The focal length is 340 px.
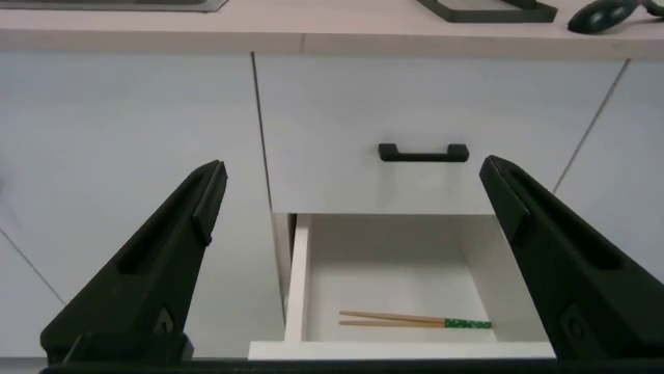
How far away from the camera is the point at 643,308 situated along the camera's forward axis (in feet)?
0.227

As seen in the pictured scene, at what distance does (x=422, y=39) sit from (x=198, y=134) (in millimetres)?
250

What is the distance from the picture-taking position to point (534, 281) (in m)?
0.099

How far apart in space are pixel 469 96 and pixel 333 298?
14.17 inches

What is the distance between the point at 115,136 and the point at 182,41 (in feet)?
0.491

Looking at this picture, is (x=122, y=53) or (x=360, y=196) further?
(x=360, y=196)

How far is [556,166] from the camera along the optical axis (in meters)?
0.418

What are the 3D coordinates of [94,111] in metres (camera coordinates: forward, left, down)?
(0.360, 0.248, -0.086)

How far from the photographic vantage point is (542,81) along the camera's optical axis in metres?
0.347

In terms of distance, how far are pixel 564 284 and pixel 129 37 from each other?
1.177 ft

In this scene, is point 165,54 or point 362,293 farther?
point 362,293

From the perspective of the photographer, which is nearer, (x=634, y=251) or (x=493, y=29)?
(x=493, y=29)

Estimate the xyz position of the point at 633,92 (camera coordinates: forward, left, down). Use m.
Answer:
(0.360, -0.323, -0.106)

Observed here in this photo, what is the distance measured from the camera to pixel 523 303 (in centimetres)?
44.7

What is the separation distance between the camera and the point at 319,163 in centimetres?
40.3

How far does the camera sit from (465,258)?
61.5 centimetres

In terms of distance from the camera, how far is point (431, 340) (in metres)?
0.504

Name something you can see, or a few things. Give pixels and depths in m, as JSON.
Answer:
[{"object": "black bar handle", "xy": [424, 154], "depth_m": 0.382}]
